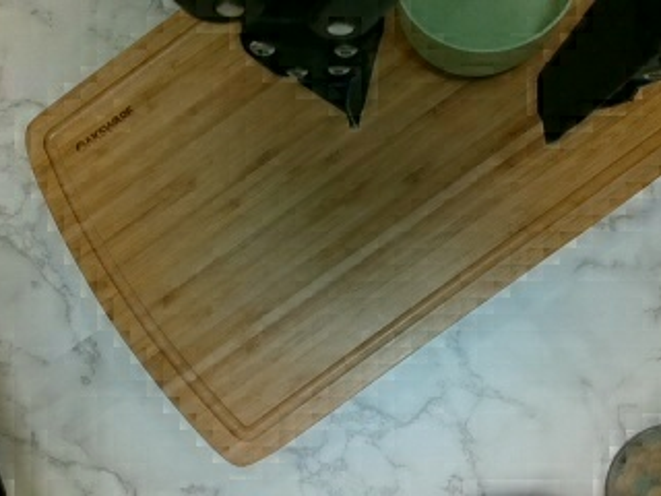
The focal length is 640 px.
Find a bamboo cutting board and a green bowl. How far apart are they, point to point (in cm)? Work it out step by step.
Bamboo cutting board: at (337, 238), depth ≈ 42.7 cm
Green bowl: at (482, 29), depth ≈ 42.4 cm
Difference across the image ≈ 16.8 cm
Depth difference = 42.7 - 42.4 = 0.3 cm
Distance = √(difference across the image² + depth difference²) = √(16.8² + 0.3²) = 16.8 cm
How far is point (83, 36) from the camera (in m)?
0.478
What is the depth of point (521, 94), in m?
0.423
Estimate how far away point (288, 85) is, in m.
0.444
